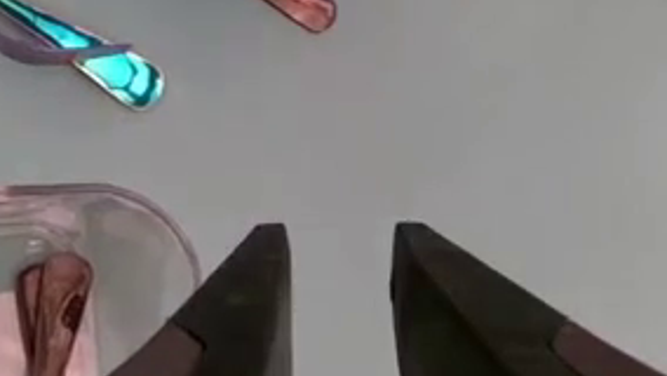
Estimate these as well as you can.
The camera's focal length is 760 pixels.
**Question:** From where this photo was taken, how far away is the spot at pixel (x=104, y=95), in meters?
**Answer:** 0.300 meters

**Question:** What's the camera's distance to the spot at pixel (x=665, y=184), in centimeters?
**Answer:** 45.7 centimeters

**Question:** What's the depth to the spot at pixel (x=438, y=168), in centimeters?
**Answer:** 37.9 centimeters

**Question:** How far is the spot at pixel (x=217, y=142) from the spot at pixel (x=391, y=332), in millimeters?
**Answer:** 122 millimeters

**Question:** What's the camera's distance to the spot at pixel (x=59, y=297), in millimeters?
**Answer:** 289 millimeters

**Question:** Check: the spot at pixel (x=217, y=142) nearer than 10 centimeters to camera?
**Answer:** no

